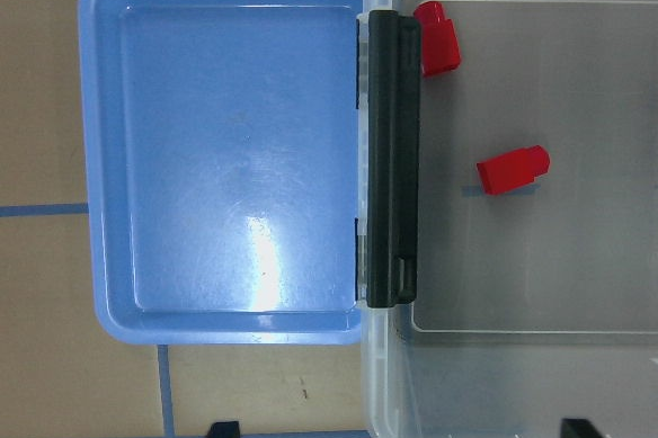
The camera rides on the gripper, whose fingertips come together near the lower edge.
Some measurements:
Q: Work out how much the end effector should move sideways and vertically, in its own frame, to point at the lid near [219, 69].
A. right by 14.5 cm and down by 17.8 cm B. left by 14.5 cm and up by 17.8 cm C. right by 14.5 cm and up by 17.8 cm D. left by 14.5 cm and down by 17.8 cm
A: B.
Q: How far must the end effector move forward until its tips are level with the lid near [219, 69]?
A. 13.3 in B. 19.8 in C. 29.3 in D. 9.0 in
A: A.
